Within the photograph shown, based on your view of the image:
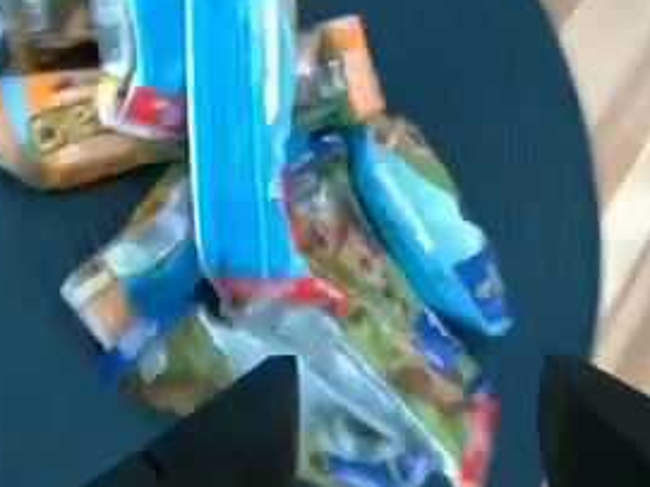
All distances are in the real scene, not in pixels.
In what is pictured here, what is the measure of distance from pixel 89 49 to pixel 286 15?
63mm

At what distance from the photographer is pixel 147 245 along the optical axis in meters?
0.241

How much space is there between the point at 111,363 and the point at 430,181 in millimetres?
139

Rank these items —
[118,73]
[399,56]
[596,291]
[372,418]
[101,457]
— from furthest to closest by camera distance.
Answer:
[596,291]
[399,56]
[372,418]
[101,457]
[118,73]

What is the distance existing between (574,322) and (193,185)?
0.233 meters

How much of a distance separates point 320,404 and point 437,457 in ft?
0.157

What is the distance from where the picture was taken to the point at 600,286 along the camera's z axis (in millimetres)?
403

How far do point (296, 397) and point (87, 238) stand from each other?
0.563 ft

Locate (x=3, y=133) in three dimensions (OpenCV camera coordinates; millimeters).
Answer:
(-93, -32, 227)

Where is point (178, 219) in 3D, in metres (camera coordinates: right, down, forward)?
(-0.046, -0.007, 0.246)

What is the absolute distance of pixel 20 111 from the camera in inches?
9.08

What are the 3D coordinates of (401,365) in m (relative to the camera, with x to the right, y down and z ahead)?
(0.029, 0.046, 0.290)

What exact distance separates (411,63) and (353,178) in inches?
3.01

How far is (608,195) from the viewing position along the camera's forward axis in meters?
0.417

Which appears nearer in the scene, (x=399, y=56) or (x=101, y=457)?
(x=101, y=457)

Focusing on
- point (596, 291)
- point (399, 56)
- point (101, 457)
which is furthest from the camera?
point (596, 291)

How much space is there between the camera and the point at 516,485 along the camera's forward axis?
1.157 feet

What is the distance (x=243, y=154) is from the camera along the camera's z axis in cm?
23.4

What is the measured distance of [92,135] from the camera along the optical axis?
240 millimetres

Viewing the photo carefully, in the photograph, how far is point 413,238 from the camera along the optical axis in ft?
1.003

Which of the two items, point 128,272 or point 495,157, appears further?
point 495,157

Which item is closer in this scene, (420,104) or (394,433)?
(394,433)

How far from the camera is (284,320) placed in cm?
26.1
